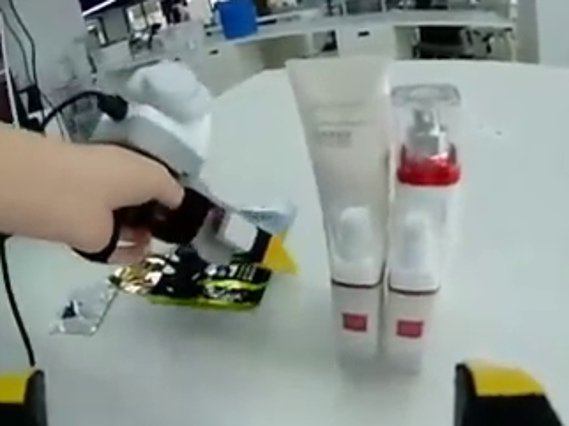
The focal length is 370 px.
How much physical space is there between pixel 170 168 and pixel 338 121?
11.6 centimetres

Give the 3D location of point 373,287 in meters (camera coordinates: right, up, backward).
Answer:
(0.048, -0.039, -0.192)

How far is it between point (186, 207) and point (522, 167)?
41.1 cm

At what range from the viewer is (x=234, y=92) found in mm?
1012

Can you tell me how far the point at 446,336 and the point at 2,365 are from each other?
1.313ft

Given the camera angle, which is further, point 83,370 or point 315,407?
point 83,370

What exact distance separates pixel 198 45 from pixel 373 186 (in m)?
3.032

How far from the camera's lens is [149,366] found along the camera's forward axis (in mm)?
260

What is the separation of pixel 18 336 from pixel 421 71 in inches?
39.37

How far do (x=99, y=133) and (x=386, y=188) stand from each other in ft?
0.662

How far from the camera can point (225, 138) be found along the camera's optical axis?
676mm

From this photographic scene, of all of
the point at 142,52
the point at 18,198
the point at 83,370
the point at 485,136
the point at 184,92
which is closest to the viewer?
the point at 18,198

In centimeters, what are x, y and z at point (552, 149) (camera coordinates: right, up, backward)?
(38.9, 8.8, -42.9)

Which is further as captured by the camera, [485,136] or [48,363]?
[485,136]

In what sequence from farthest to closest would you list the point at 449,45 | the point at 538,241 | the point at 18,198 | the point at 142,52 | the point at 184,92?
the point at 142,52, the point at 449,45, the point at 538,241, the point at 184,92, the point at 18,198

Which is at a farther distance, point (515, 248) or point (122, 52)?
point (122, 52)

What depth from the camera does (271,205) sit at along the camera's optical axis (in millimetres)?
436

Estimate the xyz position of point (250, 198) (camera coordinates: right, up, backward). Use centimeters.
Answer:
(-4.3, 1.8, -46.3)

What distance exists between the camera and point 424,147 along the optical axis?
19.1 centimetres

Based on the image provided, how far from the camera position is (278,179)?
1.617ft

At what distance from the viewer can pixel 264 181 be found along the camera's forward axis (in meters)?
0.497

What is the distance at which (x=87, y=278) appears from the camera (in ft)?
1.235

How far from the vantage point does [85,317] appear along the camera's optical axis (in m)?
0.319
